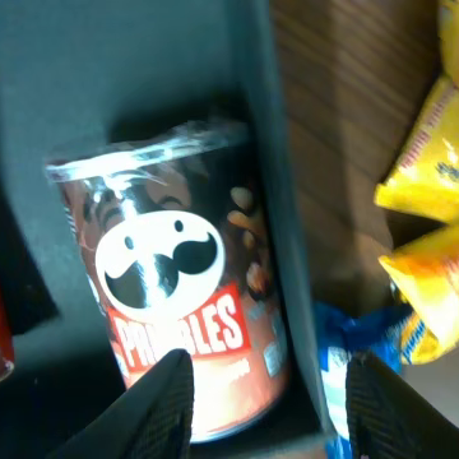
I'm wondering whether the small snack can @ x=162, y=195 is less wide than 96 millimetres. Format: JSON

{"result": true}

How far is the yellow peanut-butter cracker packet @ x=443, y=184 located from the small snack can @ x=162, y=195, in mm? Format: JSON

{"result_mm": 132}

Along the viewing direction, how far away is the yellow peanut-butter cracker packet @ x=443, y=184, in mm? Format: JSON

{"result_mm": 191}

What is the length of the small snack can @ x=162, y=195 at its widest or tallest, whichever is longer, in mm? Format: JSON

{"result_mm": 102}

